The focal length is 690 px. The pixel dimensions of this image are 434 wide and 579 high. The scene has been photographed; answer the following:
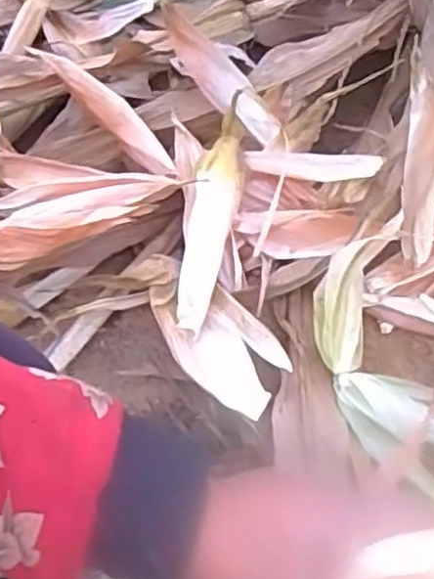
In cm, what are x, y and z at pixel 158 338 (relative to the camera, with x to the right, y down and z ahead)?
(-6.5, 5.3, 77.4)

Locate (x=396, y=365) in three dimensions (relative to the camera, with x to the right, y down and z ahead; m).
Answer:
(0.195, 0.081, 0.767)

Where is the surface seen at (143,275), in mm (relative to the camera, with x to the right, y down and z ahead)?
(-78, -16, 727)

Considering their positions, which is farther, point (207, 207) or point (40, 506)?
point (207, 207)

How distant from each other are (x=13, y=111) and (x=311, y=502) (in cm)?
74.4

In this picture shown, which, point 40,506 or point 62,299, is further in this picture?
point 62,299

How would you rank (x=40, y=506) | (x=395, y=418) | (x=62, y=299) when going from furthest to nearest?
(x=62, y=299)
(x=395, y=418)
(x=40, y=506)

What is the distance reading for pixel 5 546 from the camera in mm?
296

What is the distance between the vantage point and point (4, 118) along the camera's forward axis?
0.911m

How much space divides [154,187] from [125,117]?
9.5 cm

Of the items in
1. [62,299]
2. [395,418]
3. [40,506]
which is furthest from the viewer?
[62,299]

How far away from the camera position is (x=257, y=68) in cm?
80.6

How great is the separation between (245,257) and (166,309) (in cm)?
11.2

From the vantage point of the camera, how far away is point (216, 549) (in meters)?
0.308

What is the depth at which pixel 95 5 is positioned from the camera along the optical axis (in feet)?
3.319

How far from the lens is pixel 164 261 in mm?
734

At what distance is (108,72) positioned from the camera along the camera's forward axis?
868mm

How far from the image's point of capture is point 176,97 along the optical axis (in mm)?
799

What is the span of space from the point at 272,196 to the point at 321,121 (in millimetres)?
96

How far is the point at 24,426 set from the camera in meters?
0.300

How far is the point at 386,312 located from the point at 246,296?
15.3 centimetres

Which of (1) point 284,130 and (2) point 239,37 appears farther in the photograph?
(2) point 239,37

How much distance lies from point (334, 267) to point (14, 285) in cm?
35.3
